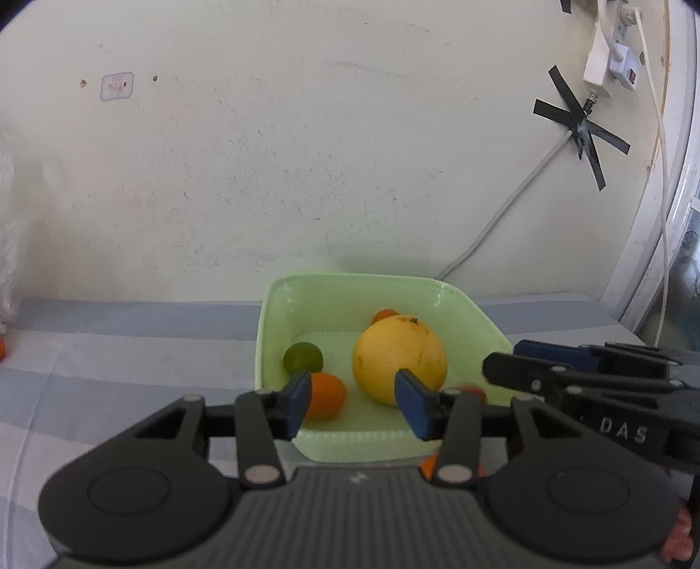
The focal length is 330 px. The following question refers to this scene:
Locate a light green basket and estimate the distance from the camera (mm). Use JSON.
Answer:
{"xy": [280, 307], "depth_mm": 244}

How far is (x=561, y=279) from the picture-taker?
0.426 metres

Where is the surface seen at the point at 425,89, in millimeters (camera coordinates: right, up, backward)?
(60, 187, -241)

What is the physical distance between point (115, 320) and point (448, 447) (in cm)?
30.5

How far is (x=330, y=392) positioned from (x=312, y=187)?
17.7cm

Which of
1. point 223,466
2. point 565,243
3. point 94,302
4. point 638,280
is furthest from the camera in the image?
point 638,280

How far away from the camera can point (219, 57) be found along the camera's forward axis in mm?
185

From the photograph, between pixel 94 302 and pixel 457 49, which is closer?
pixel 457 49

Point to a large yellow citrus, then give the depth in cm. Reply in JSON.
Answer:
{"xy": [398, 359], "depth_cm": 19.2}

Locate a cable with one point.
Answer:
(503, 210)

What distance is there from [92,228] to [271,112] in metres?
0.198

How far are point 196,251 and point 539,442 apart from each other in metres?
0.295

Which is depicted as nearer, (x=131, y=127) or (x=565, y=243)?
(x=131, y=127)

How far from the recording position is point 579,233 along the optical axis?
38.5cm

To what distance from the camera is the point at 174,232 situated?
0.840ft

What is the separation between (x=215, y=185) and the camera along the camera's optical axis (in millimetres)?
245

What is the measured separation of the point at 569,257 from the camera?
0.404m

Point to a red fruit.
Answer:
(473,390)

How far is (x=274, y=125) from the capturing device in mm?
231

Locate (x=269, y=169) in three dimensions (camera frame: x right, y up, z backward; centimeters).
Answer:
(-7.4, 11.0, -25.2)

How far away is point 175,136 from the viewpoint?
21.1 centimetres
